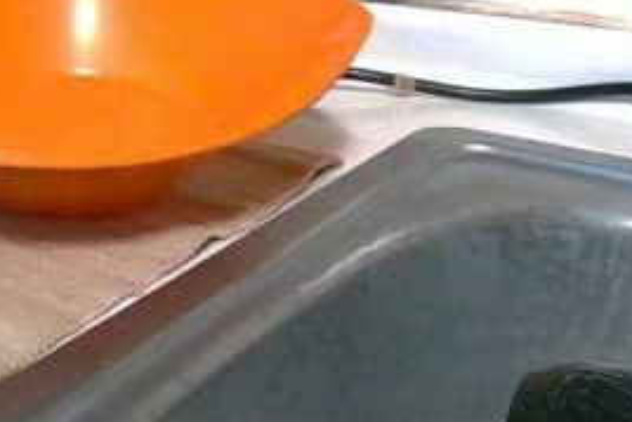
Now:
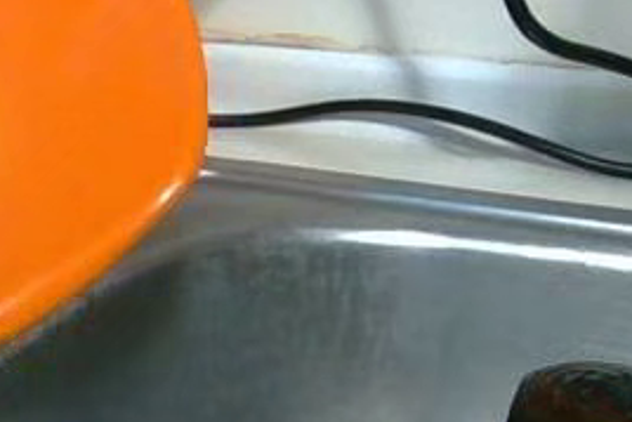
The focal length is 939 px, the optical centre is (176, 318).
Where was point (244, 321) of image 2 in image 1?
[510, 298]
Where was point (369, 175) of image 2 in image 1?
out of view
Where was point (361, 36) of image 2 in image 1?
out of view
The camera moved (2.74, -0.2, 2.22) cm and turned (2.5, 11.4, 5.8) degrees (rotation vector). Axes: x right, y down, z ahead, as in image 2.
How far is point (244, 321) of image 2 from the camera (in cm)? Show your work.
Match in image 1: (510, 298)
Lens distortion: small
Corrected for the turn = (510, 298) rotated by (-2.5, -11.4, -5.8) degrees = (310, 316)
Shift in x = 310 − 244 = 66 px
Pixels from centre = 310 − 176 = 134 px
Depth = (focal length × move right − pixels from centre × move ahead) / shift = (939 × 2.74 − 134 × 2.22) / 66 = (2572.86 − 297.48) / 66 = 2275.38 / 66 = 34.5 cm
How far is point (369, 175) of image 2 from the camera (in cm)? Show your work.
Match in image 1: out of view, so can't triangulate
Depth ≈ 37.9 cm
